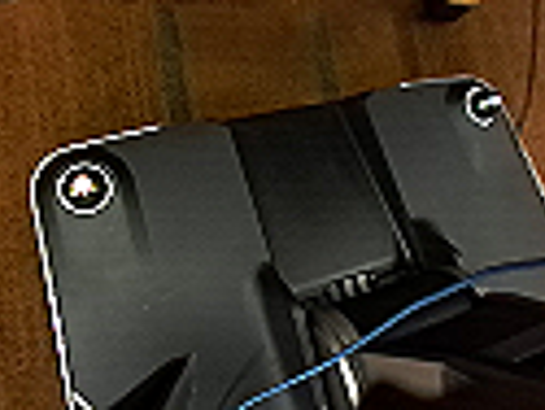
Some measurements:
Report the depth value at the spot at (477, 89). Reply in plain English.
Close to 0.575 metres.

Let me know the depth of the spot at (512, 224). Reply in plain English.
I'd say 0.551 metres.

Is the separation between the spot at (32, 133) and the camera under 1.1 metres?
yes

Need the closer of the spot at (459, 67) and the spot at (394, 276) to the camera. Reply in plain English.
The spot at (394, 276).

